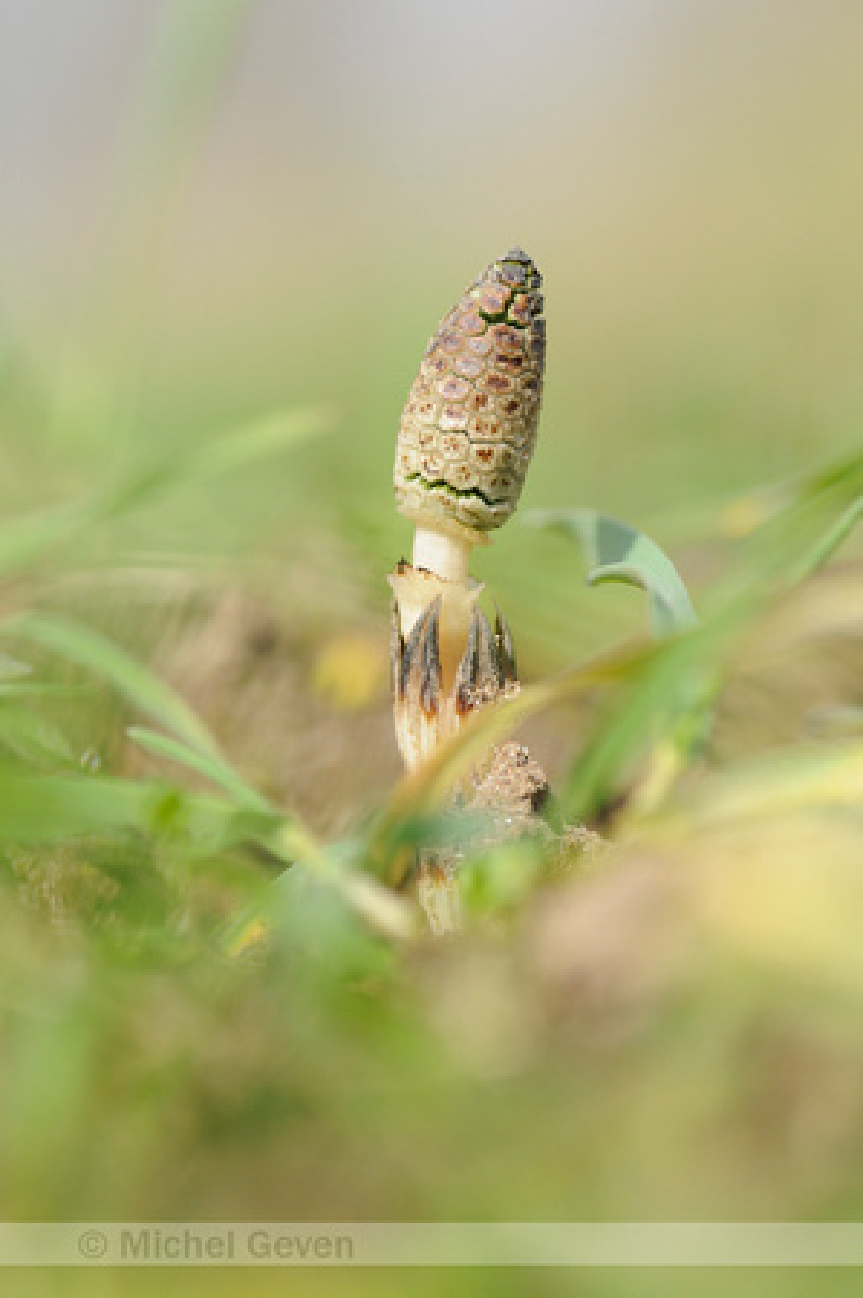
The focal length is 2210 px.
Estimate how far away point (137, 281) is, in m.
0.27
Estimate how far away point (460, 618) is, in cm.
20.6
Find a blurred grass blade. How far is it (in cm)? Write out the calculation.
Position in the image: (624, 563)
Edge pixels: (532, 511), (697, 621)
Size in pixels = √((697 − 532)² + (621 − 511)²) = 198 px
Physical size ≈ 1.9 cm
Distance = focal length × physical size ÷ size in pixels = 2210 × 1.9 ÷ 198 = 21.2 cm
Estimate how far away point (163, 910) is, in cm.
17.1
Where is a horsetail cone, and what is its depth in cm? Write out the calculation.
Position in the image: (474, 405)
Edge pixels: (443, 532), (518, 249)
Size in pixels = √((518 − 443)² + (532 − 249)²) = 293 px
Physical size ≈ 2.6 cm
Distance = focal length × physical size ÷ size in pixels = 2210 × 2.6 ÷ 293 = 19.6 cm
